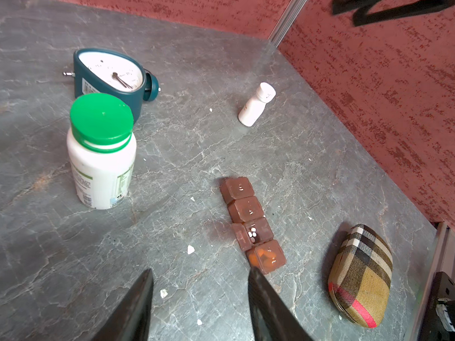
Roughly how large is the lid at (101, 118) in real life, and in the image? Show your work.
True size ≈ 4.1 cm
Edges: (101, 93), (101, 152)
Size in the image = 152 − 93 = 59 px
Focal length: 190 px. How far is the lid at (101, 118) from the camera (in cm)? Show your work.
Depth = focal length × true size ÷ size in the image = 190 × 4.1 ÷ 59 = 13.2 cm
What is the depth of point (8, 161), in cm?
19.3
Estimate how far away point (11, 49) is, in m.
0.261
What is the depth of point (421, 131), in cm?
49.5
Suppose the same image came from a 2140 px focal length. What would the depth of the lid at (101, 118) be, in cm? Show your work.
Depth = focal length × true size ÷ size in the image = 2140 × 4.1 ÷ 59 = 148.7 cm
